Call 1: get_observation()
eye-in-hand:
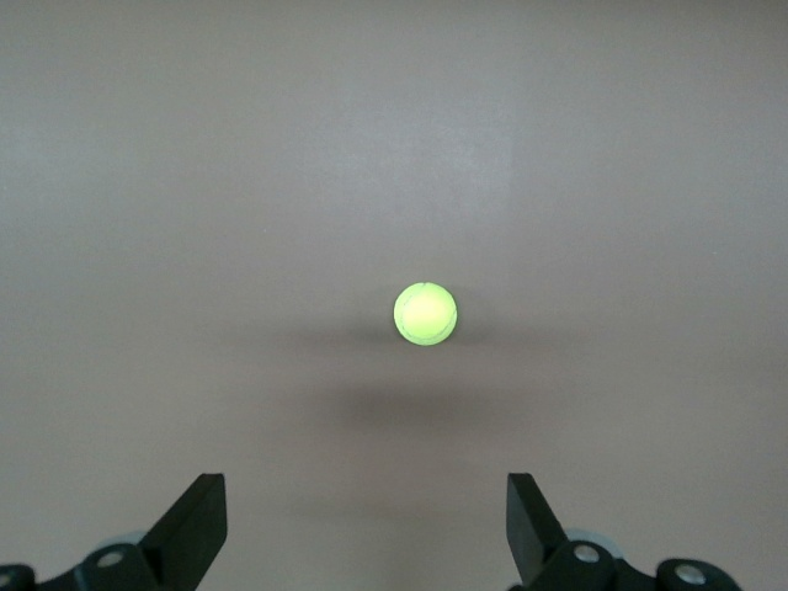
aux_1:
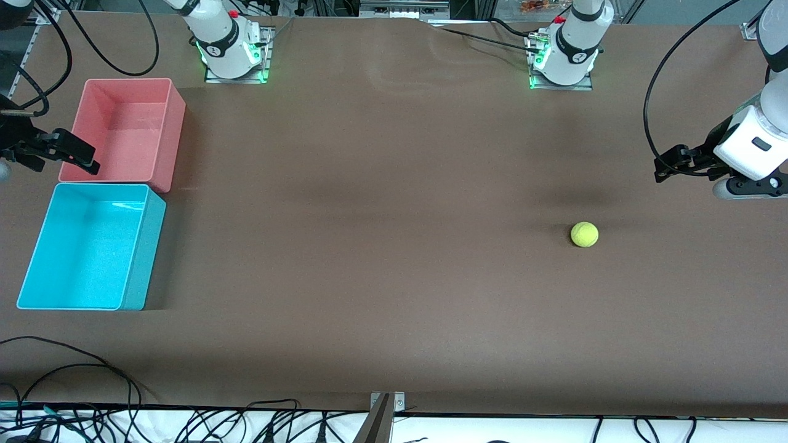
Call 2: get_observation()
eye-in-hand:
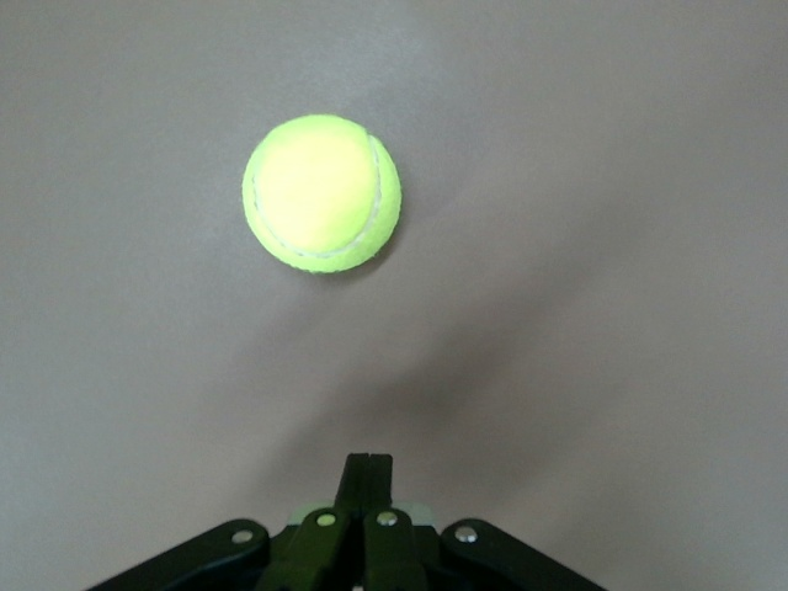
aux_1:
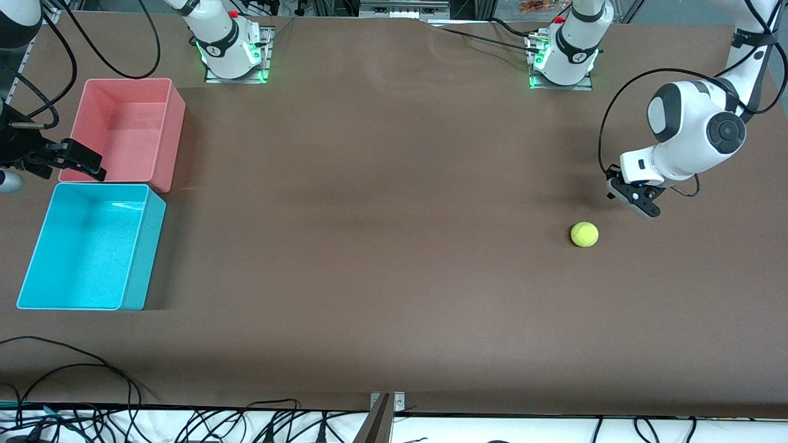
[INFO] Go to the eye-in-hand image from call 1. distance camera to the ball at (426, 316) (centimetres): 48.3
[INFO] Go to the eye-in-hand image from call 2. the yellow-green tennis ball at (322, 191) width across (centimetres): 6.4
